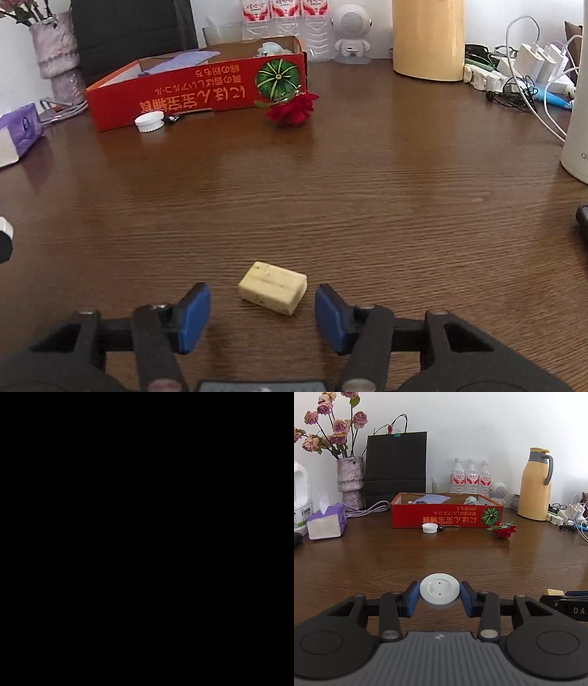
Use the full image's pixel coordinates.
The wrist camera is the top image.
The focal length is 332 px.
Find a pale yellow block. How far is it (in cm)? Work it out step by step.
Position in the image: (272, 287)
Edges: (244, 276), (302, 297)
Size in pixels = √((302 − 244)² + (297 − 276)²) = 62 px
Physical size ≈ 3.2 cm
Distance from the camera = focal length × physical size / size in pixels = 332 × 3.2 / 62 = 17.1 cm
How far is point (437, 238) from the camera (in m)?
0.194
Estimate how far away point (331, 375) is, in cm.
13.4
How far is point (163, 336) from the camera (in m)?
0.075
